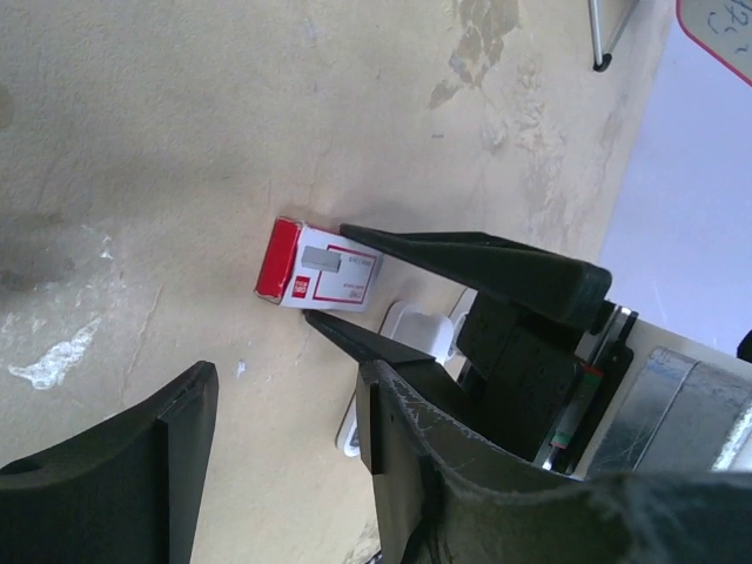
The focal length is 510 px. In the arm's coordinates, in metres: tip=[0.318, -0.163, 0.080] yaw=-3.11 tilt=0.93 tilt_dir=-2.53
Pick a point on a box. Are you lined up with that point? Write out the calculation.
Box: at (317, 269)
Where the gripper would land if lowered vertically: (160, 306)
Error right in the image ≈ 0.072 m
Error up in the image ≈ 0.000 m
Image right, in the arm's axes = (cos(yaw), sin(yaw)) = (cos(-3.11), sin(-3.11)) = (-1.000, -0.032)
Image up, in the arm's axes = (-sin(yaw), cos(yaw)) = (0.032, -1.000)
Move = error right × image right + error up × image up = 0.072 × (-1.000, -0.032) + 0.000 × (0.032, -1.000) = (-0.072, -0.002) m
Target = tip + move = (0.318, -0.163) + (-0.072, -0.002) = (0.246, -0.165) m
Distance to move = √((-0.072)² + (-0.002)²) = 0.072 m
Lined up (within 0.02 m)? 0.072 ≥ 0.02, so no
